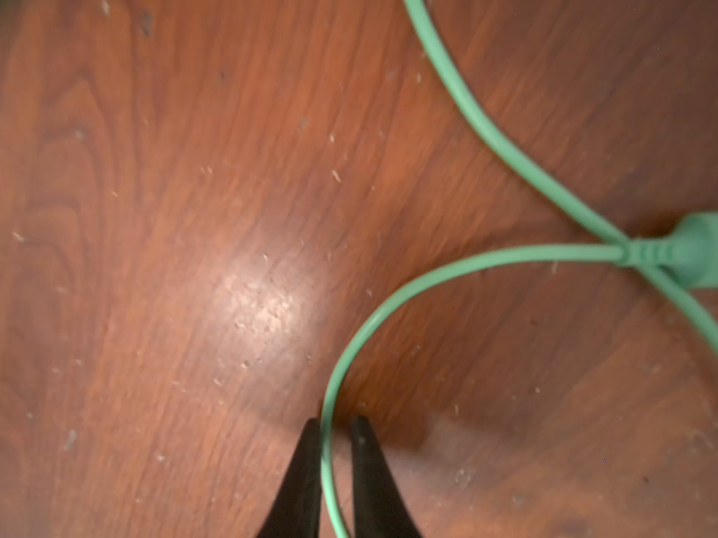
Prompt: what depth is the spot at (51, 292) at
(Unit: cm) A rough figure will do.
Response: 10 cm

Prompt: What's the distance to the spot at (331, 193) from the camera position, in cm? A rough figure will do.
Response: 8 cm

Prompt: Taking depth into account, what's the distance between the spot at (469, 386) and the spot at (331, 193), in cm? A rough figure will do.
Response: 7 cm

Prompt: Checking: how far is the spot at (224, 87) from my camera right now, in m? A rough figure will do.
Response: 0.08 m

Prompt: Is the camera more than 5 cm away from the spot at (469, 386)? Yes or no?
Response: yes

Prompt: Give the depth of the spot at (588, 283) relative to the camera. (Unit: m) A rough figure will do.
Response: 0.08 m

